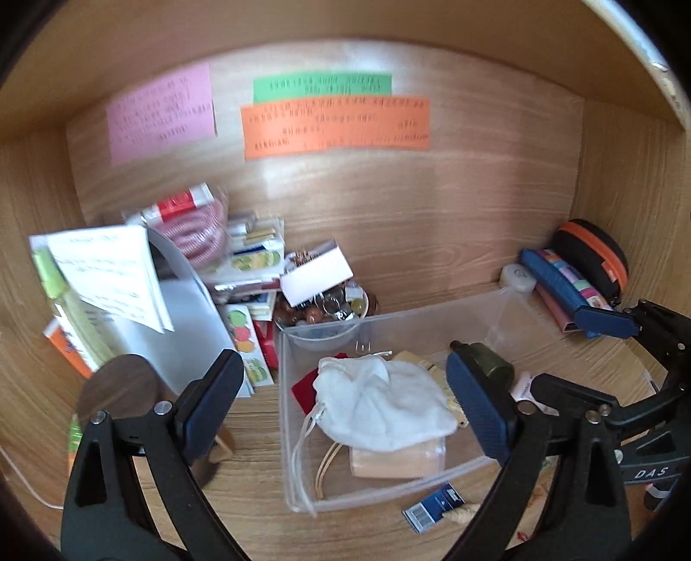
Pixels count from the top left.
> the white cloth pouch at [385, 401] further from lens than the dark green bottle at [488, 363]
No.
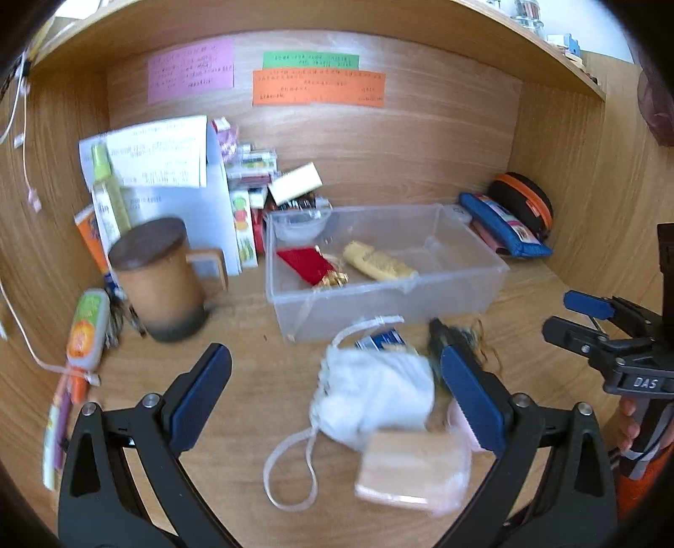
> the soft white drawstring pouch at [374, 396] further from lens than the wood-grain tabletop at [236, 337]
No.
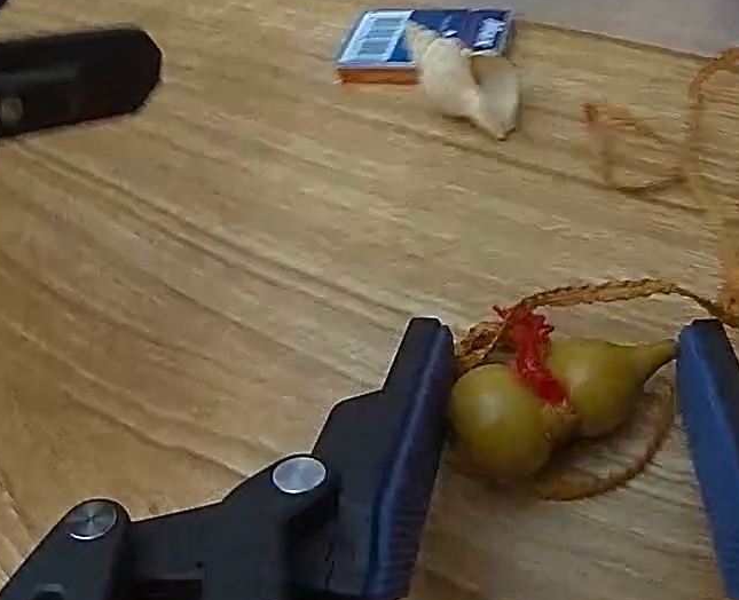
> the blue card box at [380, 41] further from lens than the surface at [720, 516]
Yes.
